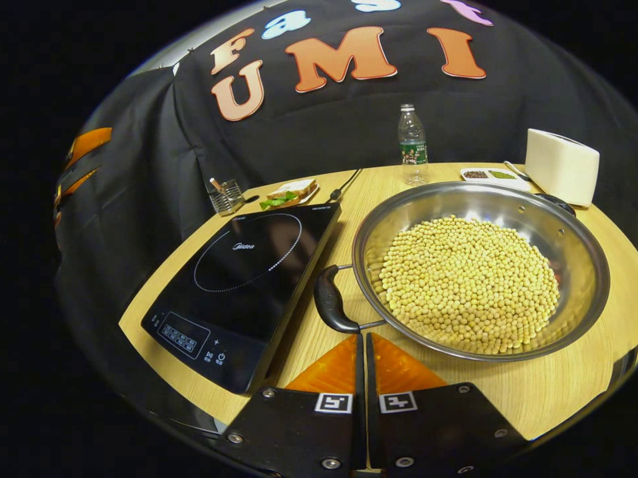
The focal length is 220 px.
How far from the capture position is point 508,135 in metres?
0.43

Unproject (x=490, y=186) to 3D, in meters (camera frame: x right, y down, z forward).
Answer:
(0.237, -0.089, 0.220)

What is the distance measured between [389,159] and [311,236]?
55.1 cm

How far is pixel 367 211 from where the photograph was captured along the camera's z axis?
1.374 ft

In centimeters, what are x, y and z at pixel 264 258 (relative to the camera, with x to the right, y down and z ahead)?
(-7.7, 3.0, 28.8)

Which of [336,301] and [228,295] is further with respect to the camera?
[228,295]

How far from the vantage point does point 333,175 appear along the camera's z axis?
686mm

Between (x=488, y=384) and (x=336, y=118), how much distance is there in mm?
827

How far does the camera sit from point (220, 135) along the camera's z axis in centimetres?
73.7

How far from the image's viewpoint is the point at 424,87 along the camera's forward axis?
0.46 m

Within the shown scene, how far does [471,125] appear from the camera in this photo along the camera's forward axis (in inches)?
18.73

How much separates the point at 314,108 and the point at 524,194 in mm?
699

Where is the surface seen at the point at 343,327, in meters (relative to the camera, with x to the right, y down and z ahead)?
(0.016, 0.075, 0.146)

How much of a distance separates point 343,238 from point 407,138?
0.29 meters

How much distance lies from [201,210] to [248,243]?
73.3 cm

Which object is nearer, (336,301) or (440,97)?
(336,301)

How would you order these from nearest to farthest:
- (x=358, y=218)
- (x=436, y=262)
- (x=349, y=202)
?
1. (x=436, y=262)
2. (x=358, y=218)
3. (x=349, y=202)

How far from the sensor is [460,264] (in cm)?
20.4

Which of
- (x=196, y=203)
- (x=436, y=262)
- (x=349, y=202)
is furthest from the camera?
(x=196, y=203)

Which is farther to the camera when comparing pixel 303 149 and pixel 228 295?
pixel 303 149

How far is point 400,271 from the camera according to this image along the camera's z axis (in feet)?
0.73

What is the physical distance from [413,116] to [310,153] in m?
0.45

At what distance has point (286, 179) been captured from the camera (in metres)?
0.83
